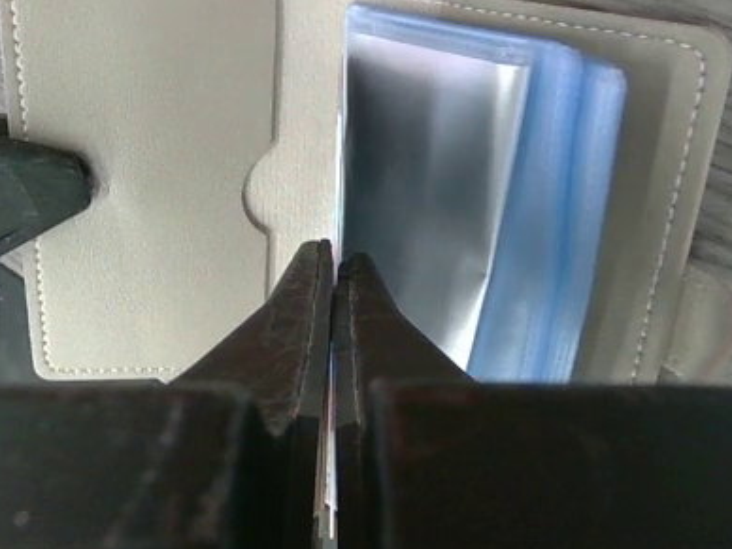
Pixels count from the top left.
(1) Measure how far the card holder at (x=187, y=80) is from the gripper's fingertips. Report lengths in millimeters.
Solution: 58 millimeters
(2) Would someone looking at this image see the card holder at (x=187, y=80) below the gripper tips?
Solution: no
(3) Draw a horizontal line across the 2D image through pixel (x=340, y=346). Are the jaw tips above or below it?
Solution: above
